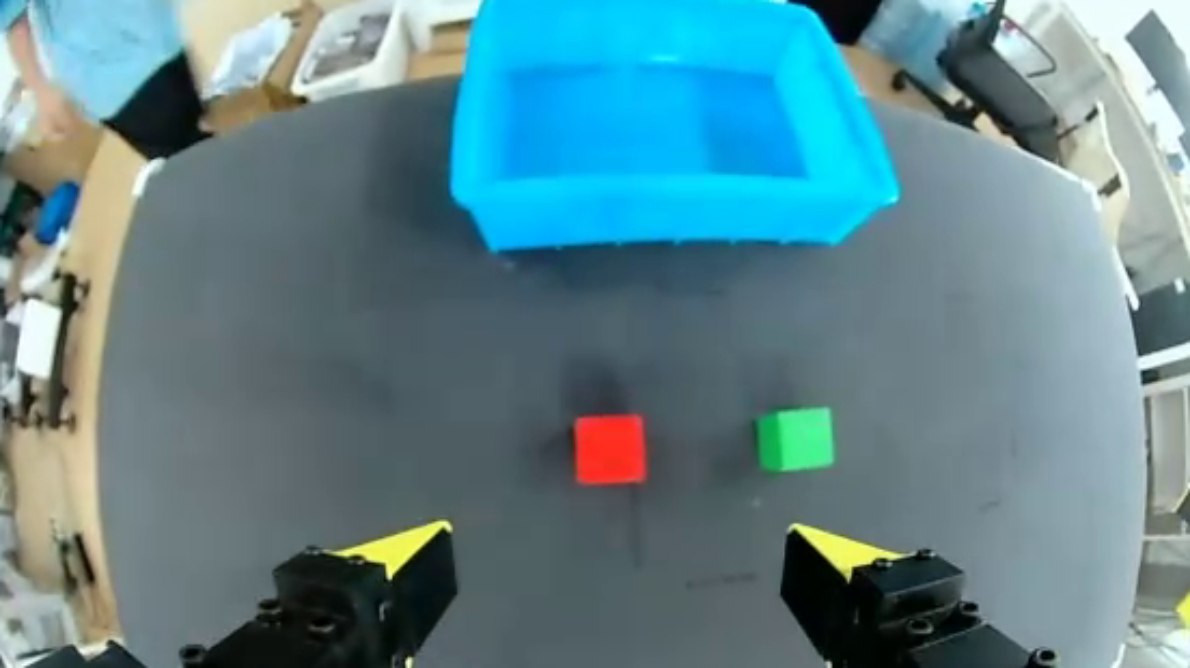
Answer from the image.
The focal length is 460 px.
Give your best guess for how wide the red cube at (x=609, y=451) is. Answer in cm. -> Roughly 3.3 centimetres.
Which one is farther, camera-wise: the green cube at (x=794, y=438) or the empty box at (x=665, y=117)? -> The empty box sits farther back.
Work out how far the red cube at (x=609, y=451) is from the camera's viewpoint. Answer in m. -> About 0.208 metres.
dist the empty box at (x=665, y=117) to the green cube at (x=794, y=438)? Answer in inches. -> About 8.7 inches, straight-line.
